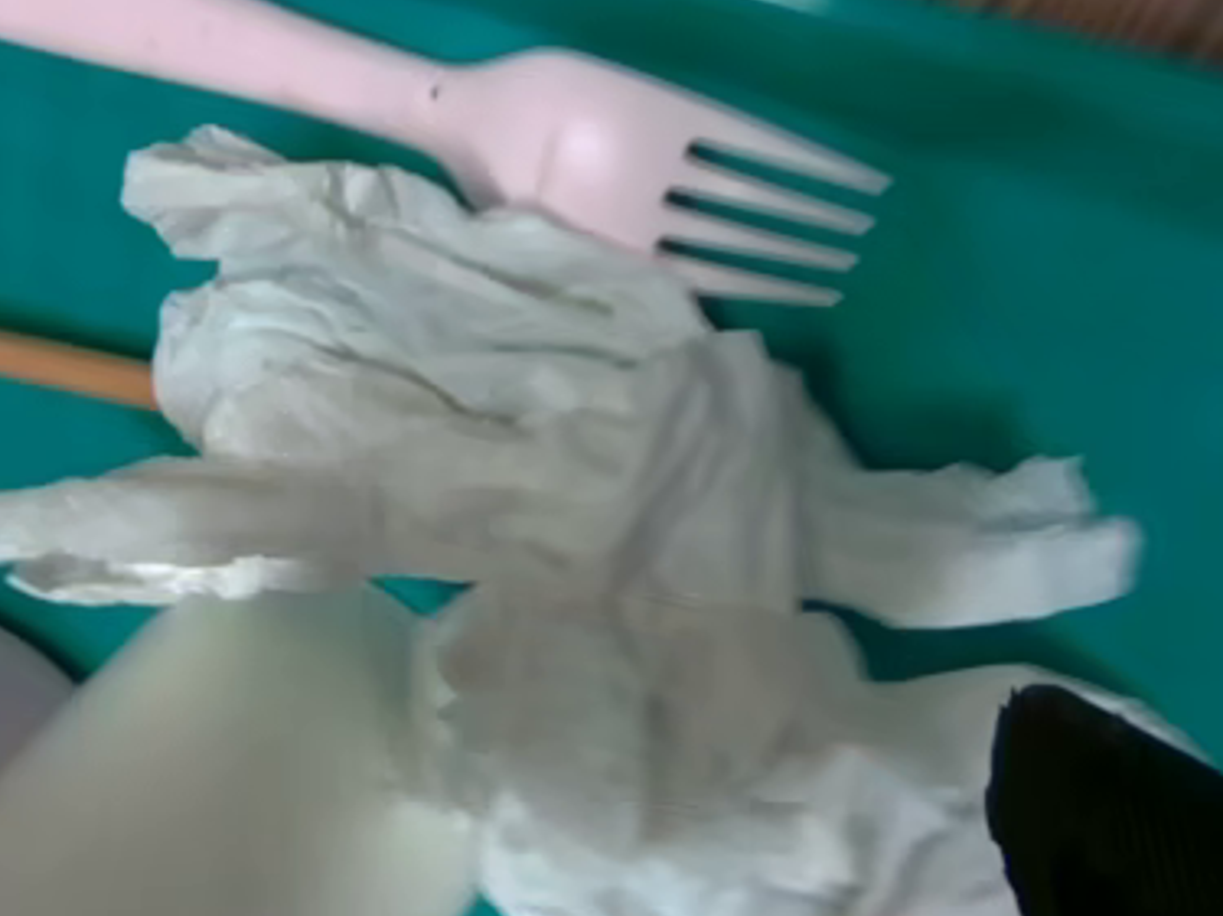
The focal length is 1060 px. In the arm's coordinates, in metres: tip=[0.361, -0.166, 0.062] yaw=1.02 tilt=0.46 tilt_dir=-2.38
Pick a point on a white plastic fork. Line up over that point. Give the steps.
White plastic fork: at (559, 132)
Where the gripper would land: (635, 520)
Error right in the picture ≈ -0.015 m
Error up in the picture ≈ 0.046 m
Picture right, in the arm's axes = (cos(yaw), sin(yaw)) = (cos(1.02), sin(1.02)) = (0.523, 0.852)
Picture up, in the arm's axes = (-sin(yaw), cos(yaw)) = (-0.852, 0.523)
Move = error right × picture right + error up × picture up = -0.015 × (0.523, 0.852) + 0.046 × (-0.852, 0.523) = (-0.047, 0.011) m
Target = tip + move = (0.361, -0.166) + (-0.047, 0.011) = (0.314, -0.155) m
Distance to move = √((-0.047)² + 0.011²) = 0.048 m
Lined up before the move (within 0.02 m)? 0.048 ≥ 0.02, so no
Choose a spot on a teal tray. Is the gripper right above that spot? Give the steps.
Teal tray: at (1195, 278)
Where the gripper would land: (635, 520)
Error right in the picture ≈ 0.056 m
Error up in the picture ≈ 0.033 m
Picture right, in the arm's axes = (cos(yaw), sin(yaw)) = (cos(1.02), sin(1.02)) = (0.523, 0.852)
Picture up, in the arm's axes = (-sin(yaw), cos(yaw)) = (-0.852, 0.523)
Move = error right × picture right + error up × picture up = 0.056 × (0.523, 0.852) + 0.033 × (-0.852, 0.523) = (0.001, 0.065) m
Target = tip + move = (0.361, -0.166) + (0.001, 0.065) = (0.362, -0.101) m
Distance to move = √(0.001² + 0.065²) = 0.065 m
Lined up (within 0.02 m)? 0.065 ≥ 0.02, so no
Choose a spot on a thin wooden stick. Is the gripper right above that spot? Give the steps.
Thin wooden stick: at (14, 356)
Where the gripper would land: (635, 520)
Error right in the picture ≈ -0.113 m
Error up in the picture ≈ 0.001 m
Picture right, in the arm's axes = (cos(yaw), sin(yaw)) = (cos(1.02), sin(1.02)) = (0.523, 0.852)
Picture up, in the arm's axes = (-sin(yaw), cos(yaw)) = (-0.852, 0.523)
Move = error right × picture right + error up × picture up = -0.113 × (0.523, 0.852) + 0.001 × (-0.852, 0.523) = (-0.060, -0.096) m
Target = tip + move = (0.361, -0.166) + (-0.060, -0.096) = (0.301, -0.262) m
Distance to move = √((-0.060)² + (-0.096)²) = 0.113 m
Lined up (within 0.02 m)? 0.113 ≥ 0.02, so no
